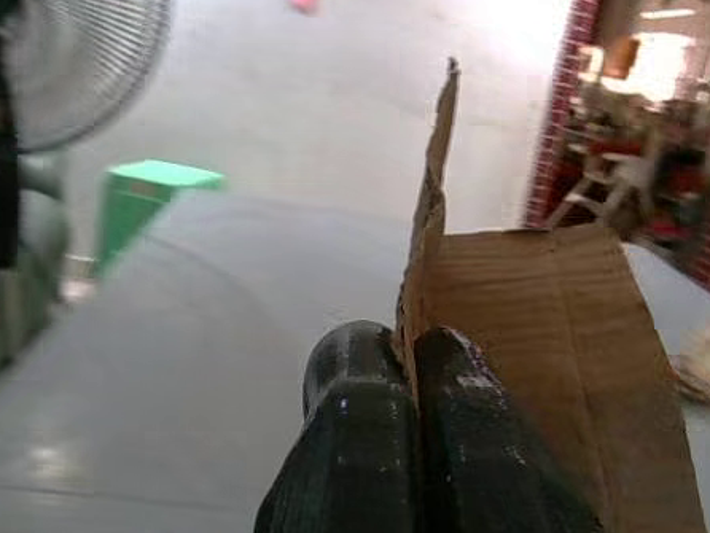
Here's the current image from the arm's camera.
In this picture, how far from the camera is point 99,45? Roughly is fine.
about 82 cm
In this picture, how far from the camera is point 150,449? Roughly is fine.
about 38 cm
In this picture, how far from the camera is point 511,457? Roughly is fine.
about 6 cm
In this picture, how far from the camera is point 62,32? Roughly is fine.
about 81 cm
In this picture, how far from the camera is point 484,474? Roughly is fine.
about 6 cm
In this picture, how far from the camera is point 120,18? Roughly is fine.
about 81 cm
